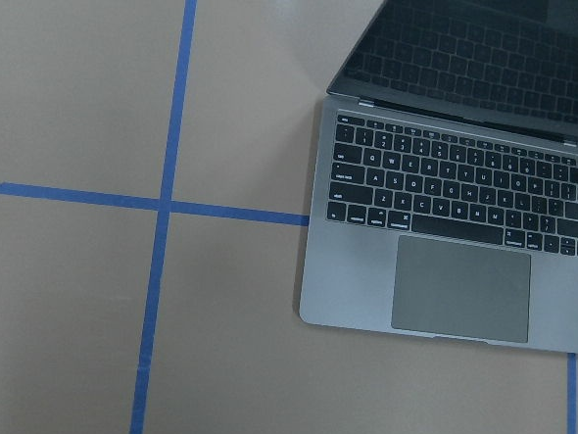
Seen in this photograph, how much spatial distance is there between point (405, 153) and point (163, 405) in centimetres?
31.1

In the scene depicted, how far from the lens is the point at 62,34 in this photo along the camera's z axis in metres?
0.406

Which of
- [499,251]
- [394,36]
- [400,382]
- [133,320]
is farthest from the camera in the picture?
[499,251]

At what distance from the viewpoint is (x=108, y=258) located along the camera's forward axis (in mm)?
385

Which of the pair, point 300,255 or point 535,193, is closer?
point 300,255

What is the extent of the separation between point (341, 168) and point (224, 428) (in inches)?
9.82

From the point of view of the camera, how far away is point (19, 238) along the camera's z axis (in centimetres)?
37.6

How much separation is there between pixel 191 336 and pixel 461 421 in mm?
257

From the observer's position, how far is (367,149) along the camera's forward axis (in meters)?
0.430

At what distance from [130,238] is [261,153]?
0.137 meters

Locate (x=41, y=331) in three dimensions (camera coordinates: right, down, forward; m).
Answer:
(-0.201, 0.093, 0.369)

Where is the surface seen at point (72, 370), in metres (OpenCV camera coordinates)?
(-0.176, 0.125, 0.368)

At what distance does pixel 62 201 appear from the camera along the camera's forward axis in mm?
386

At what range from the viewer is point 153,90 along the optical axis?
1.352ft

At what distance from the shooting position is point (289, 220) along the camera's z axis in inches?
16.32

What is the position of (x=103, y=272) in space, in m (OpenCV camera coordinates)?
(-0.156, 0.047, 0.383)

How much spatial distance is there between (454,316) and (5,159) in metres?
0.418

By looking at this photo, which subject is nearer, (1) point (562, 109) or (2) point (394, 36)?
(2) point (394, 36)

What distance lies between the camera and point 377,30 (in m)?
0.316

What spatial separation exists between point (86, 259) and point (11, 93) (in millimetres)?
158

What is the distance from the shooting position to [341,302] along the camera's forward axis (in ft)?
1.330

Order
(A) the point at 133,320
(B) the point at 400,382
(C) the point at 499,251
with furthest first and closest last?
(C) the point at 499,251 > (B) the point at 400,382 > (A) the point at 133,320

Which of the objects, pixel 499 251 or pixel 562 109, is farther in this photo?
pixel 499 251
